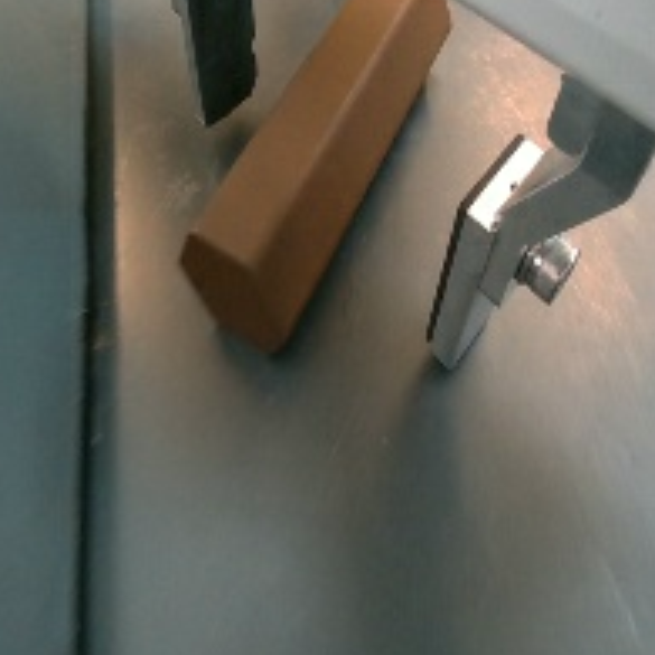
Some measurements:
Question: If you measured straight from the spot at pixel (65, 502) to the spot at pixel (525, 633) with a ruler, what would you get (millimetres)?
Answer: 97 millimeters

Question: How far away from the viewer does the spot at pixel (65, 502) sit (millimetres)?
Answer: 109 millimeters

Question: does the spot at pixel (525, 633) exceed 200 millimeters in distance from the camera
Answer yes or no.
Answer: no

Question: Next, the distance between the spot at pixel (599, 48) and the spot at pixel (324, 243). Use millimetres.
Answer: 74 millimeters

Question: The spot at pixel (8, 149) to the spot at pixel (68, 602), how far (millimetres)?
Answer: 90 millimeters

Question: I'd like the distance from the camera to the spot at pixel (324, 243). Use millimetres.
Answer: 129 millimeters

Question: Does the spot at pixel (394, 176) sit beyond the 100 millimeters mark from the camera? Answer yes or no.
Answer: yes

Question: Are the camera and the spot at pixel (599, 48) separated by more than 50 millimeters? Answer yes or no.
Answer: yes

